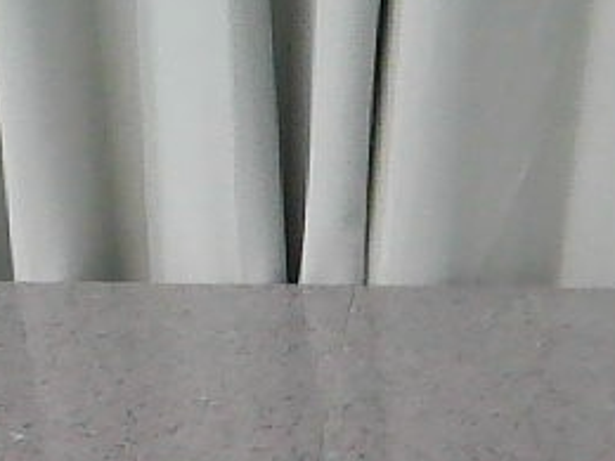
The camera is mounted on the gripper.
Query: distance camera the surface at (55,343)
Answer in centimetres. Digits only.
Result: 68.6
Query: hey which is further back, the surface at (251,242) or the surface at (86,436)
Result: surface at (251,242)
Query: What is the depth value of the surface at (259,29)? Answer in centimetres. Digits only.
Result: 69.7
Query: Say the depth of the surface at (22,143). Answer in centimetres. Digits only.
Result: 74.1
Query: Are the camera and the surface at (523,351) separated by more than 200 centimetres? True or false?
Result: False.
